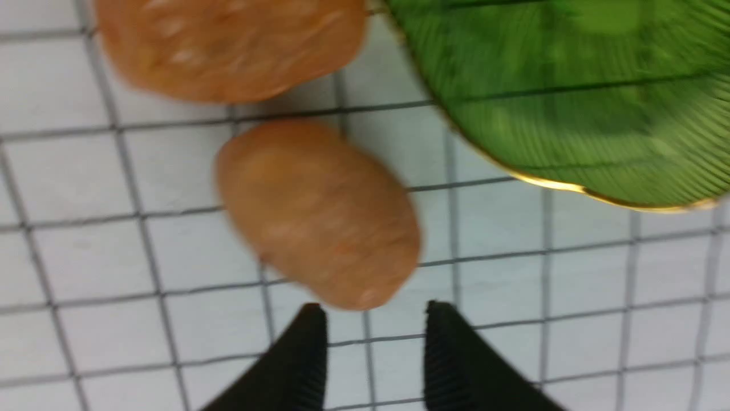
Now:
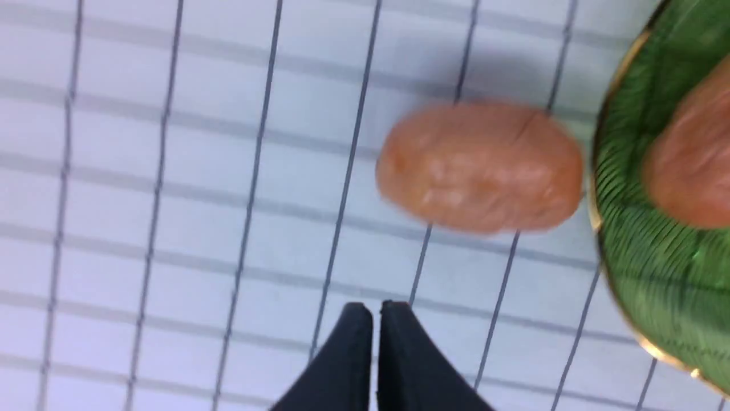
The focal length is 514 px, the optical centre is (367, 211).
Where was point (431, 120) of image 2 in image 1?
out of view
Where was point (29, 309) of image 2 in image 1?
out of view
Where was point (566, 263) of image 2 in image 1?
[409, 110]
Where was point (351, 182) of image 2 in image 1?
[113, 88]
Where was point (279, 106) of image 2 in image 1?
out of view
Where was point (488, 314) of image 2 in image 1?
hidden
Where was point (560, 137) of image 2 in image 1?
out of view
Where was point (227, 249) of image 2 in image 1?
[0, 217]
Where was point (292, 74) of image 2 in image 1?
out of view
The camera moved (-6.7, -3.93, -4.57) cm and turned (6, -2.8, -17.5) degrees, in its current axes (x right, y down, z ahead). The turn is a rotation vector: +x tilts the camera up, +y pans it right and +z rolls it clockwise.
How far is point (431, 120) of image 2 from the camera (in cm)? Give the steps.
Match in image 1: out of view, so can't triangulate
Depth by eye ≈ 21.7 cm
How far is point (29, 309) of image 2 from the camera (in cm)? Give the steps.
Match in image 1: out of view, so can't triangulate
Depth by eye ≈ 27.6 cm
